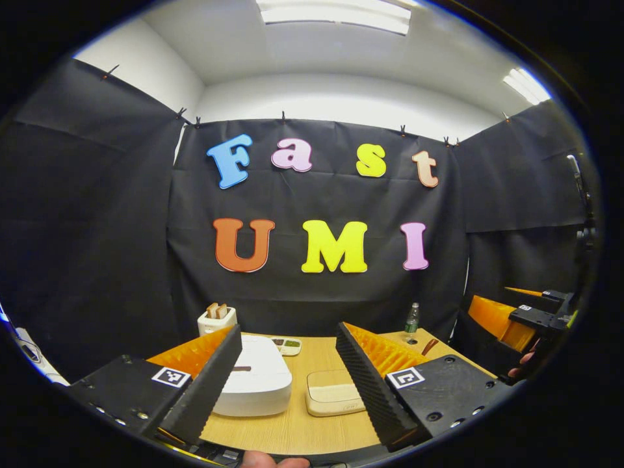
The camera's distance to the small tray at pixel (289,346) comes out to 28.3 inches.
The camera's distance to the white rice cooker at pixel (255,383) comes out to 12.2 inches.
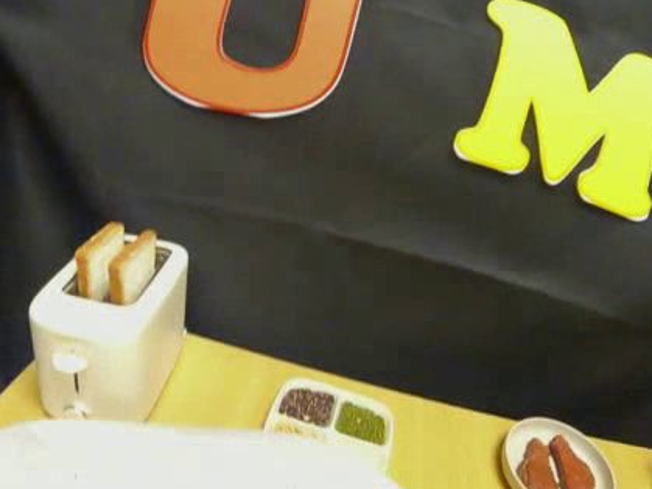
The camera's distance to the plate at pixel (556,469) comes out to 20.5 inches.
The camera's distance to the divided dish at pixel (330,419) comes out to 21.2 inches.
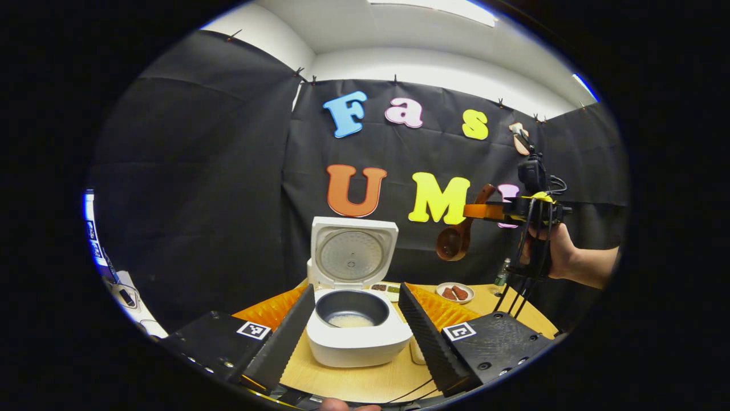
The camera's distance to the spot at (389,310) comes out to 15.2 inches.
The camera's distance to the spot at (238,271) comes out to 25.1 inches.
